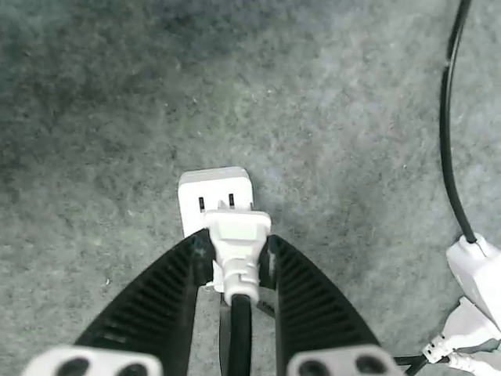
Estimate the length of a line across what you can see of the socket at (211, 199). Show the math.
Physical size: about 3.0 cm
Endpoints: (179, 205), (252, 193)
Size in the image = sqrt((252 - 179)^2 + (205 - 193)^2) = 74 px
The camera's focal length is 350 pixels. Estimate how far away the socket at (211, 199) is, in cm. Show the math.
Depth = focal length * physical size / size in the image = 350 * 3.0 / 74 = 14.2 cm
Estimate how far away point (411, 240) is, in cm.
18.3
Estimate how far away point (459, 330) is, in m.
0.190
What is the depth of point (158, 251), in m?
0.166
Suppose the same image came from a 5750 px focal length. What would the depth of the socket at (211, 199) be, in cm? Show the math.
Depth = focal length * physical size / size in the image = 5750 * 3.0 / 74 = 233.1 cm
